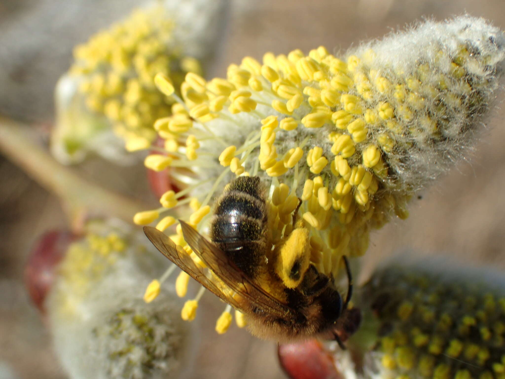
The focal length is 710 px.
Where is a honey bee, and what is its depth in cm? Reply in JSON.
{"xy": [260, 269], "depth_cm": 3.7}
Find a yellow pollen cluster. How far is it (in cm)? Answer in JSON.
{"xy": [313, 143], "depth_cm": 4.0}
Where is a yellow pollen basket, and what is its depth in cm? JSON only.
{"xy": [293, 256], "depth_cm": 3.6}
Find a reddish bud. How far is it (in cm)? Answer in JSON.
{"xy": [45, 265], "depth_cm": 5.2}
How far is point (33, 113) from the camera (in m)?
0.07
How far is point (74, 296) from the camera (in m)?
0.05
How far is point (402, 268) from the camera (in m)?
0.05
